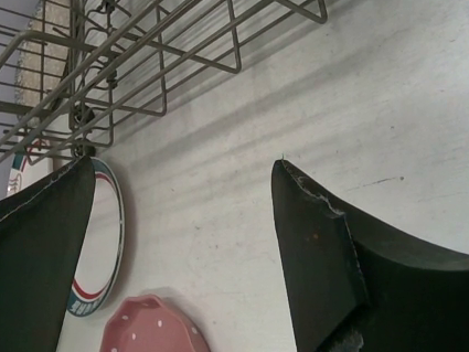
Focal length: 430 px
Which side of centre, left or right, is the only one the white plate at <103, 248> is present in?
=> left
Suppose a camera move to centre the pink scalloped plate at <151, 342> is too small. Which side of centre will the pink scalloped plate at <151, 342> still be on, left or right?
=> left
